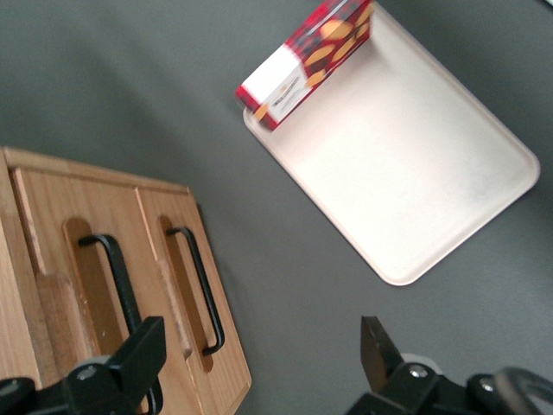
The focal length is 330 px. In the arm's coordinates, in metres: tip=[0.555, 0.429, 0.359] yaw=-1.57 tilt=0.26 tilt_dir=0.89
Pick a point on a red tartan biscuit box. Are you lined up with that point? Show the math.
Red tartan biscuit box: at (337, 28)
Where the gripper would land: (325, 248)
Offset right in the picture ~ 0.032 m
Offset up in the picture ~ 0.289 m
Picture right, in the arm's axes = (cos(yaw), sin(yaw)) = (cos(-1.57), sin(-1.57)) = (0.001, -1.000)
Picture up, in the arm's axes = (-sin(yaw), cos(yaw)) = (1.000, 0.001)
Move = offset right * picture right + offset up * picture up = 0.032 * (0.001, -1.000) + 0.289 * (1.000, 0.001) = (0.289, -0.032) m
New position = tip + move = (0.555, 0.429) + (0.289, -0.032) = (0.844, 0.397) m
Distance to move = sqrt(0.289**2 + (-0.032)**2) = 0.291 m
Lined up (within 0.02 m)? 0.291 >= 0.02, so no
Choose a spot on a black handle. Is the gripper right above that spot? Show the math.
Black handle: at (193, 245)
Where the gripper would land: (325, 248)
Offset right in the picture ~ -0.161 m
Offset up in the picture ~ 0.015 m
Picture right, in the arm's axes = (cos(yaw), sin(yaw)) = (cos(-1.57), sin(-1.57)) = (0.001, -1.000)
Picture up, in the arm's axes = (-sin(yaw), cos(yaw)) = (1.000, 0.001)
Move = offset right * picture right + offset up * picture up = -0.161 * (0.001, -1.000) + 0.015 * (1.000, 0.001) = (0.015, 0.161) m
New position = tip + move = (0.555, 0.429) + (0.015, 0.161) = (0.570, 0.590) m
Distance to move = sqrt(0.015**2 + 0.161**2) = 0.162 m
Lined up (within 0.02 m)? 0.162 >= 0.02, so no
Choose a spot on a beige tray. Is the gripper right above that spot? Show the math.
Beige tray: at (406, 162)
Where the gripper would land: (325, 248)
Offset right in the picture ~ 0.125 m
Offset up in the picture ~ 0.129 m
Picture right, in the arm's axes = (cos(yaw), sin(yaw)) = (cos(-1.57), sin(-1.57)) = (0.001, -1.000)
Picture up, in the arm's axes = (-sin(yaw), cos(yaw)) = (1.000, 0.001)
Move = offset right * picture right + offset up * picture up = 0.125 * (0.001, -1.000) + 0.129 * (1.000, 0.001) = (0.129, -0.125) m
New position = tip + move = (0.555, 0.429) + (0.129, -0.125) = (0.684, 0.304) m
Distance to move = sqrt(0.129**2 + (-0.125)**2) = 0.180 m
Lined up (within 0.02 m)? 0.180 >= 0.02, so no
